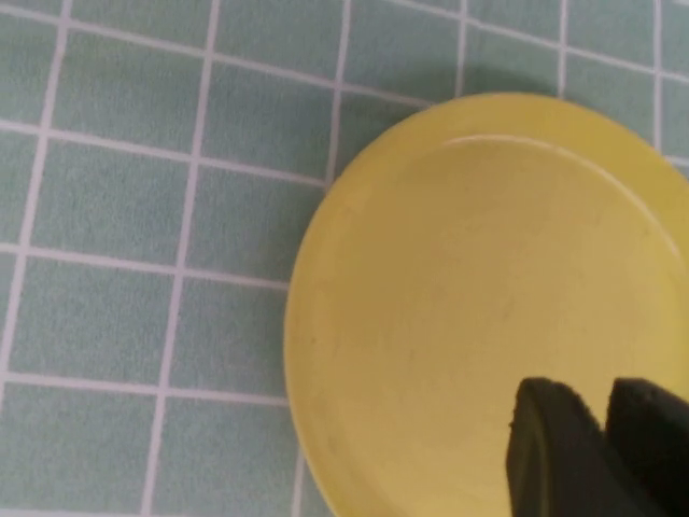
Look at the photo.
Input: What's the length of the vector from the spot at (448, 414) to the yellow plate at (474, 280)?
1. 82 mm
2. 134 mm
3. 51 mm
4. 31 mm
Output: 3.
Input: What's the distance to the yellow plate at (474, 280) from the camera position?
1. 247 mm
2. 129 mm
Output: 1.
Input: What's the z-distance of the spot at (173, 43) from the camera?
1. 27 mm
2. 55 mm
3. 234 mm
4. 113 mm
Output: 3.
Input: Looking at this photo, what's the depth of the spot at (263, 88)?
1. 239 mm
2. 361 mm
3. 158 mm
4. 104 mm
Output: 1.
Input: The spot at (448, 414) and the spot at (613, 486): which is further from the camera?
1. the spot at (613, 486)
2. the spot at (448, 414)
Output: 2.
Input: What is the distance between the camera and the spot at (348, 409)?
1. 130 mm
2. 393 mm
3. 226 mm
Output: 3.
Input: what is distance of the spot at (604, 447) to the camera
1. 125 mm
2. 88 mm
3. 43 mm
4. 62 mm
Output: 2.
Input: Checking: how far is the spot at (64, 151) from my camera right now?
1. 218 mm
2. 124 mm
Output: 1.
